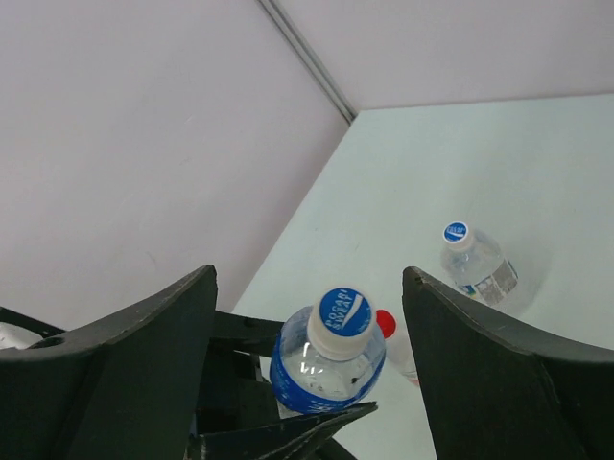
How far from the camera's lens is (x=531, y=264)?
0.536m

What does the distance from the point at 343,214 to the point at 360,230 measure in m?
0.075

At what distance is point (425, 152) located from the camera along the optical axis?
796 mm

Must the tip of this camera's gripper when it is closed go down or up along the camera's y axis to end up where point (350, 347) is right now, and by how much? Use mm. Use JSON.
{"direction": "down", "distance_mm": 39}

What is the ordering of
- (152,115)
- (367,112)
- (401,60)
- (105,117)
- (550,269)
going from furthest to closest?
(367,112) → (401,60) → (152,115) → (105,117) → (550,269)

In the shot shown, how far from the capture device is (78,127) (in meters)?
0.675

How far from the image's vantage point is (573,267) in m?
0.501

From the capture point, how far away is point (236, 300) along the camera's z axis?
964 millimetres

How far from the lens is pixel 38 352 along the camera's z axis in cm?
6.7

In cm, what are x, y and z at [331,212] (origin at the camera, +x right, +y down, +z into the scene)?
(4.7, -4.7, 87.4)

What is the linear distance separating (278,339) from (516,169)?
1.942 feet

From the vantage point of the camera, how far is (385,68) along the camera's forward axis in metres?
0.853

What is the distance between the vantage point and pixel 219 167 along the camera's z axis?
2.833 feet

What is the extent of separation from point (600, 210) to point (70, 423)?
643 millimetres

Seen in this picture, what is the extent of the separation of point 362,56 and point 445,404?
2.906ft

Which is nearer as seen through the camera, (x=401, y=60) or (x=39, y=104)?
(x=39, y=104)

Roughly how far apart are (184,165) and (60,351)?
2.614 ft

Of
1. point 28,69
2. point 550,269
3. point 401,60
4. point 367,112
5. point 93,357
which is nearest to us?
point 93,357

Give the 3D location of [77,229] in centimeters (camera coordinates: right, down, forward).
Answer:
(-44.5, -0.5, 70.7)

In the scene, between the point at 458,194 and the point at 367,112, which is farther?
the point at 367,112

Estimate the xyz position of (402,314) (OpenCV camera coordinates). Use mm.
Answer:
(150, 136, 618)

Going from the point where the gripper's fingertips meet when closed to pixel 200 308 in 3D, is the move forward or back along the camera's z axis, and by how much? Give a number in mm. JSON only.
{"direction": "back", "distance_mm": 22}

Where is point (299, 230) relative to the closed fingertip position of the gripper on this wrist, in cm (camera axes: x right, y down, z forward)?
(-2.6, -2.1, 75.8)

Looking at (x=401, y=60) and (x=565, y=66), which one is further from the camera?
(x=401, y=60)

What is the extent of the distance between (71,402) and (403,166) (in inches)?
31.76

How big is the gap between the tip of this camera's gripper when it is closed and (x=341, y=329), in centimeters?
4.4

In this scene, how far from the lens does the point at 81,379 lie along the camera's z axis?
2.47 inches
